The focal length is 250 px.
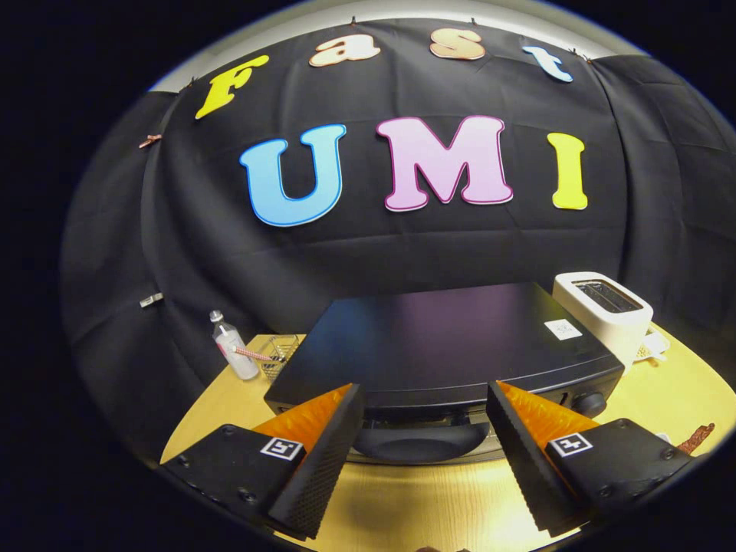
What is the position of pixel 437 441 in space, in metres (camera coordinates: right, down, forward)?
(0.039, 0.127, 0.129)

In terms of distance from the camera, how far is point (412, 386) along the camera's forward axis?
174 mm

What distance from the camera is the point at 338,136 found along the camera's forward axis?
0.56 metres

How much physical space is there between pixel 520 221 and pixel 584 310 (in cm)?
40.4

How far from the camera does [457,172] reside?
1.860ft

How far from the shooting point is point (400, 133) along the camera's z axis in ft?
1.80

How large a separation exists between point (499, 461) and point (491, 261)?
56.9cm

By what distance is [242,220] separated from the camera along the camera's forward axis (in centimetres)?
63.6

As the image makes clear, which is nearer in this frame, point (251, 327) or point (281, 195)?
point (281, 195)

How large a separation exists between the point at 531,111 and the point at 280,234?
844 millimetres

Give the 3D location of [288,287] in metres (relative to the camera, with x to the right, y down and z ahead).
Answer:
(-0.226, 0.036, 0.685)

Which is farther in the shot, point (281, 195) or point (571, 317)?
point (281, 195)

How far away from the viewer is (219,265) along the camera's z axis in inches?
26.06

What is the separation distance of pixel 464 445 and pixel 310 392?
0.13m

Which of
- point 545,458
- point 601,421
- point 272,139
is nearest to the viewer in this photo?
point 545,458

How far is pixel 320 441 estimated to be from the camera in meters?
0.08

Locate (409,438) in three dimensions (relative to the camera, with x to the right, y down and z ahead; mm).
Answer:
(21, 126, 135)

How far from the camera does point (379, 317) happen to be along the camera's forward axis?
30.0 cm

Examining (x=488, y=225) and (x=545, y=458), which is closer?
(x=545, y=458)

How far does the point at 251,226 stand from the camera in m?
0.64

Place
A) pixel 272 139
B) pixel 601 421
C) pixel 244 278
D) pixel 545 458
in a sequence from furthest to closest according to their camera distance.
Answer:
1. pixel 244 278
2. pixel 272 139
3. pixel 601 421
4. pixel 545 458

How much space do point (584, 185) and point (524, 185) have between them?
249 mm

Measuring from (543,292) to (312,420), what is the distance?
32.2cm
